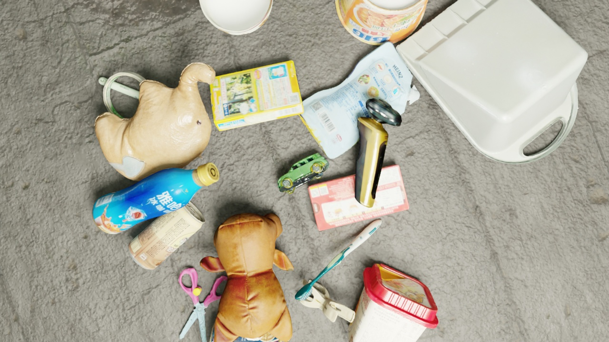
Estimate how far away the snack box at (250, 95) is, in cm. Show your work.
Edges: (211, 105), (299, 87)
Real size parallel to the image plane ≈ 14.2 cm
Apparent size = √((299 − 211)² + (105 − 87)²) = 90 px
Focal length ≈ 440 px
Distance = focal length × real size ÷ apparent size = 440 × 14.2 ÷ 90 = 69.4 cm
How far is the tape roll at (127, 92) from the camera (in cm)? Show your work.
Edges: (137, 73), (108, 111)
Real size parallel to the image plane ≈ 7.7 cm
Apparent size = √((137 − 108)² + (111 − 73)²) = 48 px
Distance = focal length × real size ÷ apparent size = 440 × 7.7 ÷ 48 = 70.6 cm
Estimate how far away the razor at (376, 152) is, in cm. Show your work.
Edges: (389, 103), (356, 199)
Real size parallel to the image plane ≈ 15.6 cm
Apparent size = √((389 − 356)² + (199 − 103)²) = 102 px
Distance = focal length × real size ÷ apparent size = 440 × 15.6 ÷ 102 = 67.3 cm
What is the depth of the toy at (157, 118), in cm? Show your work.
Edges: (94, 122), (211, 122)
Real size parallel to the image plane ≈ 17.8 cm
Apparent size = 211 − 94 = 117 px
Distance = focal length × real size ÷ apparent size = 440 × 17.8 ÷ 117 = 66.9 cm
